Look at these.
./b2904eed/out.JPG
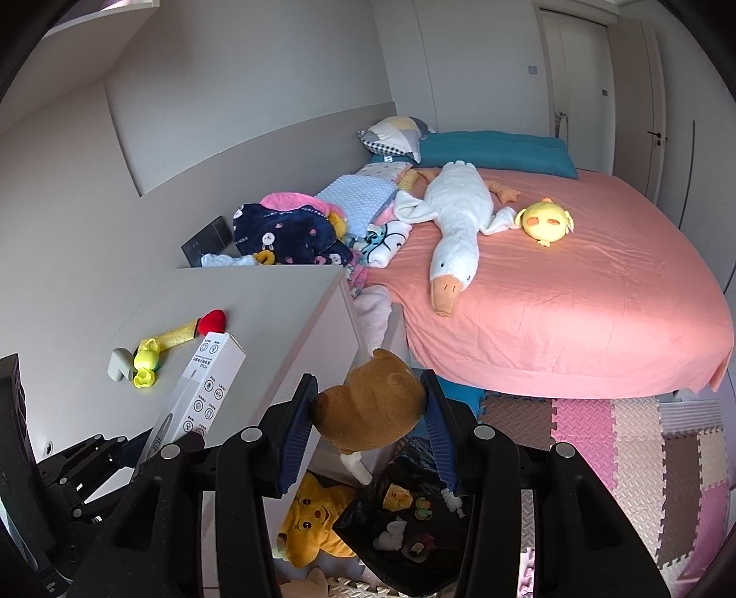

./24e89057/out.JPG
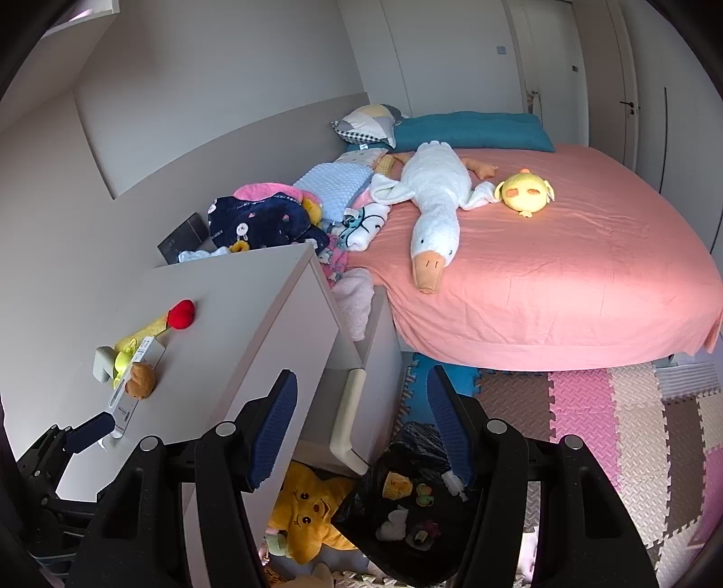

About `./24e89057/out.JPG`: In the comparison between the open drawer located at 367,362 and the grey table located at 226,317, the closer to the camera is the grey table.
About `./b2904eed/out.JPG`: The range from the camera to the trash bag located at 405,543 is 620 mm.
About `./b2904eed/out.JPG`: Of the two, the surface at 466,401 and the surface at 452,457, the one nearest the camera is the surface at 452,457.
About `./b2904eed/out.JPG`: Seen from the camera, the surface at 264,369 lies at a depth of 310 mm.
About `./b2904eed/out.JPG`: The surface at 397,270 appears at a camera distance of 857 mm.
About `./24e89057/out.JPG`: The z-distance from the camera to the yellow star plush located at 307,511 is 643 mm.
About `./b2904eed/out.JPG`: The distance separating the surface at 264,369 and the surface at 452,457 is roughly 282 mm.
